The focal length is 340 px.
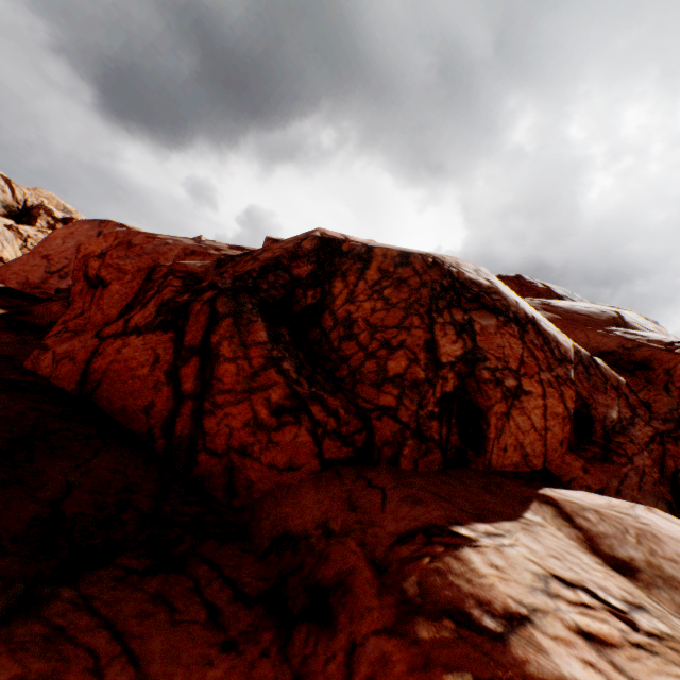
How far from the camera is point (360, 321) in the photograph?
29.4 feet

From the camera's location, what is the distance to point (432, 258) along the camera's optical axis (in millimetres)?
9703

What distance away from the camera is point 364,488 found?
685 centimetres

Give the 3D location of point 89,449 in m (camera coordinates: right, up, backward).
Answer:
(-5.24, -2.30, -7.12)

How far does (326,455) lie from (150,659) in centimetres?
415

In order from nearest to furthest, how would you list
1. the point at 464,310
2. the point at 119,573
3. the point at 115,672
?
the point at 115,672 < the point at 119,573 < the point at 464,310

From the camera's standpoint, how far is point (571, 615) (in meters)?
4.41

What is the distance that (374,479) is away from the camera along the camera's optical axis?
23.1ft

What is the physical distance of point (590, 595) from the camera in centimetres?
490

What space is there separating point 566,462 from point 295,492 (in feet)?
25.7

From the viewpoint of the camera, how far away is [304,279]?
9.86 metres

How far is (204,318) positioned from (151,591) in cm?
563

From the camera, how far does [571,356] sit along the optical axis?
10.2 meters

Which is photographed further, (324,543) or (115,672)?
(324,543)

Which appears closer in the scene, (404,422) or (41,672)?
(41,672)

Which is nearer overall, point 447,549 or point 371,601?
point 371,601

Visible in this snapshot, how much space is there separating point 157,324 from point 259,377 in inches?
147

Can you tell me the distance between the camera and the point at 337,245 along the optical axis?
10.1 meters

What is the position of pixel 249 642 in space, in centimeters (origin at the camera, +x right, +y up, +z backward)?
(-131, -437, -491)

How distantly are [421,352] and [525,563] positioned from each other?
443 cm

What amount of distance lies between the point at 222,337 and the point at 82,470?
3.71 metres

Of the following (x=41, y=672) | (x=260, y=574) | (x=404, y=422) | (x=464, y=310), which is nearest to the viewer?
(x=41, y=672)

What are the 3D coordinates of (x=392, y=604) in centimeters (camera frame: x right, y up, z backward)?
(71, -355, -457)
